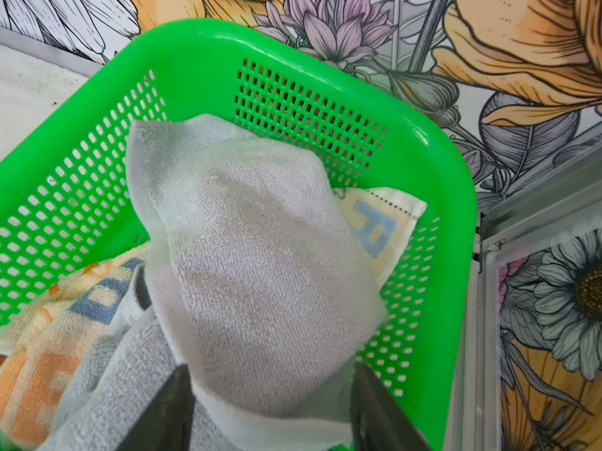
Which lateral direction should the end effector move to get clear of the green basket at (456, 212)?
(1) left
(2) right
1
Where is the grey towel at (257, 272) relative to the cream towel at (39, 371) in the image, left or right?
(1) left
(2) right
2
Compared to the green basket at (456, 212), which way vertically is the cream towel at (39, 371) in the image, down or up?
(1) down
(2) up
1
As the frame is displayed, does the grey towel at (257, 272) sit down or up from the cream towel at (39, 371)?
(1) up
(2) down
1
